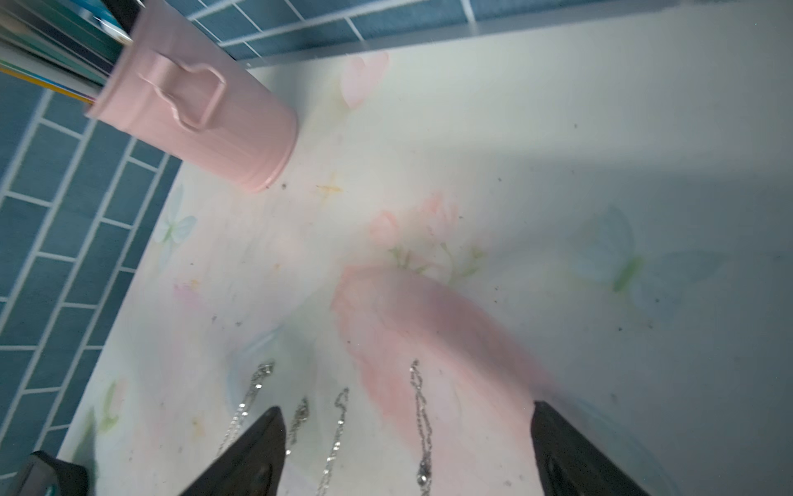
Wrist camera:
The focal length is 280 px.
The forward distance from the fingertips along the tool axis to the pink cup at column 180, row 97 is 15.1 centimetres.
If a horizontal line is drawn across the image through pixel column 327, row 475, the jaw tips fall above it.
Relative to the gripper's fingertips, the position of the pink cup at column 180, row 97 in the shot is higher.
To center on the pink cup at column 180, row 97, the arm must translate left.
